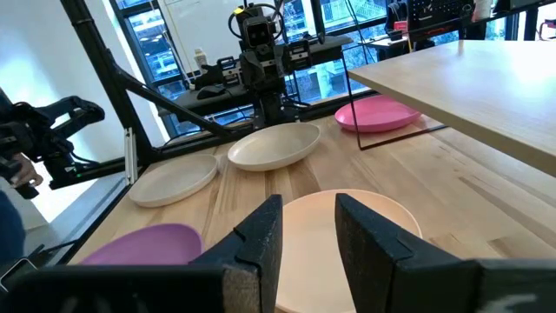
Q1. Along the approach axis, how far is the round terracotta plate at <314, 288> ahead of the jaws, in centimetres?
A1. 12.1 cm

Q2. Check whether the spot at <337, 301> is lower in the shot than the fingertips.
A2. yes

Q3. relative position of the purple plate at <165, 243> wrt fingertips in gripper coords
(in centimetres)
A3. 18.1 cm left, 20.2 cm down and 23.8 cm forward

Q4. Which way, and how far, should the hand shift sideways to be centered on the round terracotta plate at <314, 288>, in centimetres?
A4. 1.9 cm right

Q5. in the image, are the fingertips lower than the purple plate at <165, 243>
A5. no

